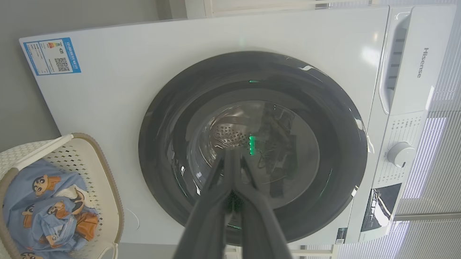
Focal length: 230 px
[request] is the control dial over 110 mm wide
[reply] no
[request] Would the blue label sticker go between two walls 30 mm apart?
[reply] no
[request] What distance is the control dial from the camera at? Answer in millimeters.
[reply] Seen from the camera, the control dial lies at a depth of 461 mm.
[request] Distance, the blue label sticker near (51, 53) to the control dial near (401, 153)? Answer in millimeters.
[reply] Going straight from the blue label sticker near (51, 53) to the control dial near (401, 153) covers 709 mm.
[request] How far away from the viewer does the blue label sticker sit? Answer in millimeters.
[reply] From where the picture was taken, the blue label sticker is about 433 mm away.
